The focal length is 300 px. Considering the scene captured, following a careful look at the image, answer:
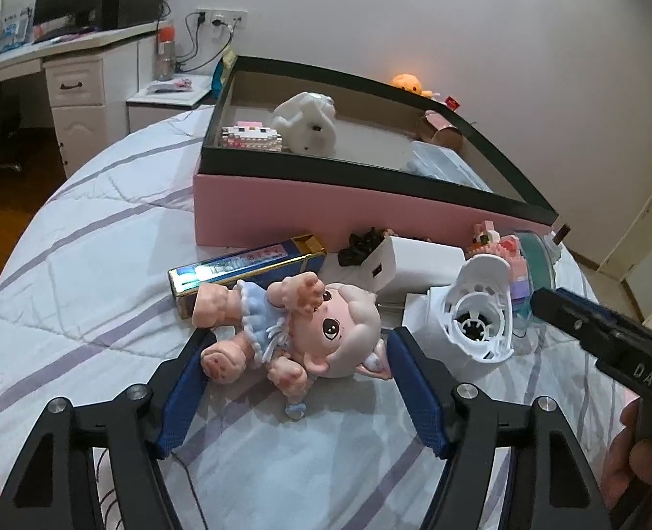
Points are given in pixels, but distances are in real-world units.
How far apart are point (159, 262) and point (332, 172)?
0.098 m

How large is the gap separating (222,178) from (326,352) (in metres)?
0.088

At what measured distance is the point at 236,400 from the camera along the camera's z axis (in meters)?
0.105

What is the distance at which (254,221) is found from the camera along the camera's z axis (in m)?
0.150

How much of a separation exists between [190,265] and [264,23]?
4.423 ft

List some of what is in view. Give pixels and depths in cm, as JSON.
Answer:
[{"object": "blue dress", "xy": [260, 317], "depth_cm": 9.9}, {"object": "white charger", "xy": [408, 264], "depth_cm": 13.8}, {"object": "white plastic fan housing", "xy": [476, 318], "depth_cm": 12.5}, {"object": "blue carton", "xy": [248, 269], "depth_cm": 13.2}]

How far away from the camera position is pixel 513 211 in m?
0.188

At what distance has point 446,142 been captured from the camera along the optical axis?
31.7cm

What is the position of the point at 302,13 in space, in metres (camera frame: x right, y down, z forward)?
(-0.071, -1.063, 0.930)

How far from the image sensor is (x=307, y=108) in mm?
199

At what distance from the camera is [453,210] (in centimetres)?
17.1

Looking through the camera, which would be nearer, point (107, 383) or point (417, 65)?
point (107, 383)

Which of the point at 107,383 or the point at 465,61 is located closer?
the point at 107,383

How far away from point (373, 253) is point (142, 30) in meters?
1.276

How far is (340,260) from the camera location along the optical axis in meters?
0.172

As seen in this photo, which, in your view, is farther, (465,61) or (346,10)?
(465,61)

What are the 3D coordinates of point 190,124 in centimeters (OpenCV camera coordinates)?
(-12.6, -13.3, 23.9)

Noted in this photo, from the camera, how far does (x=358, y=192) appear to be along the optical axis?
148 millimetres
